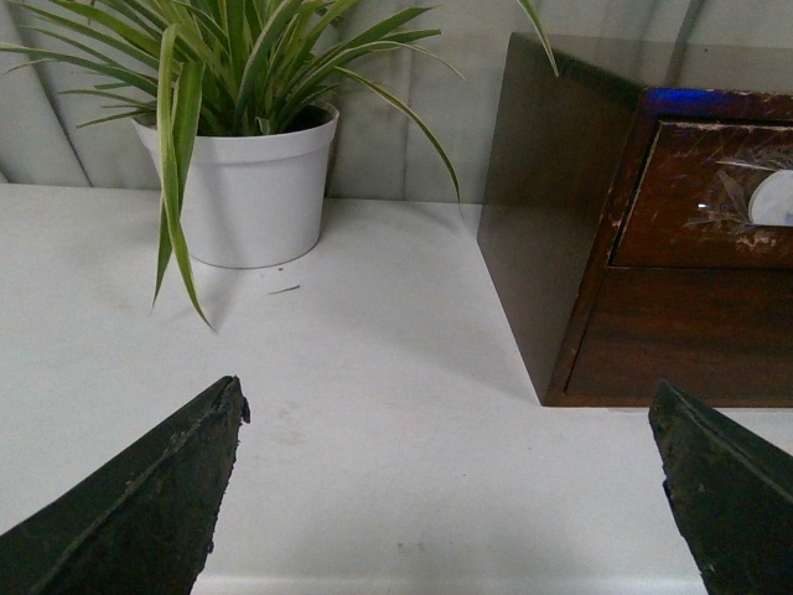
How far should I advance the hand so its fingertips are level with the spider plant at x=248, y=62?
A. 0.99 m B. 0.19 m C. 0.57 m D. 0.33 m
D
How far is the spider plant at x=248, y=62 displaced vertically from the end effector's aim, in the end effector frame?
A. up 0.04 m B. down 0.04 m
A
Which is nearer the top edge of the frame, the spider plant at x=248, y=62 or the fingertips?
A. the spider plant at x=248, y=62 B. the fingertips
A
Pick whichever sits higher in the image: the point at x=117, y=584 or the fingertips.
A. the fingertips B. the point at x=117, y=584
A
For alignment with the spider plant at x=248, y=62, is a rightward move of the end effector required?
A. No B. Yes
A
